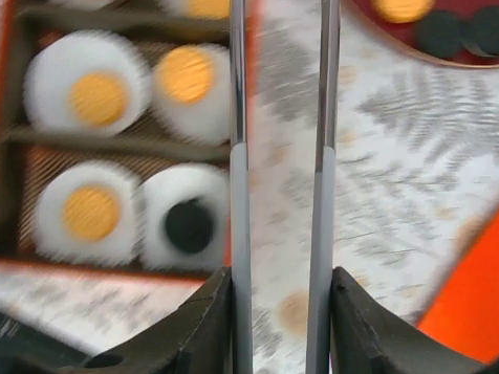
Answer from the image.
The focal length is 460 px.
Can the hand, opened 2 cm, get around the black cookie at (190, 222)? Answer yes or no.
no

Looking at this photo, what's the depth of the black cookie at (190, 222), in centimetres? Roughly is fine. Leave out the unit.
39

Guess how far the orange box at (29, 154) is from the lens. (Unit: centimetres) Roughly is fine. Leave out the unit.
39

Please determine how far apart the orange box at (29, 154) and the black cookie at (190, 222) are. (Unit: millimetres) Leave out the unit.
153

